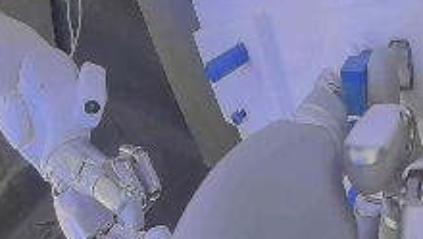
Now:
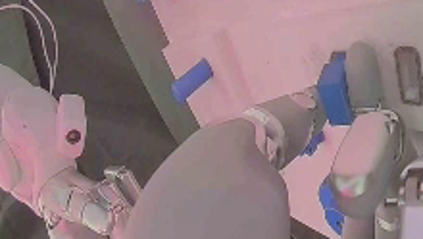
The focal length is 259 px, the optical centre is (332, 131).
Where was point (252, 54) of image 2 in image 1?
[297, 41]
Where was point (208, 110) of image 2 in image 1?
[237, 97]
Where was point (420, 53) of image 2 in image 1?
out of view
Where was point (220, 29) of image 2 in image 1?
[263, 13]
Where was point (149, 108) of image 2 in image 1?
[166, 98]
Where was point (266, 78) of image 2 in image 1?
[308, 66]
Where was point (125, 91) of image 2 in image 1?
[144, 78]
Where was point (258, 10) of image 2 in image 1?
out of view
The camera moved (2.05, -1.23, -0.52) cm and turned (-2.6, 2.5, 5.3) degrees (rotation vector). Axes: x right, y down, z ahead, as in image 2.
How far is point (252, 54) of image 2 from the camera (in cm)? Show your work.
In image 1: (297, 41)
Lens distortion: too large to triangulate
Estimated depth ≈ 18.4 cm
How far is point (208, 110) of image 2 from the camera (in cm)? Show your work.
In image 1: (237, 97)
Lens distortion: too large to triangulate
Estimated depth ≈ 27.4 cm
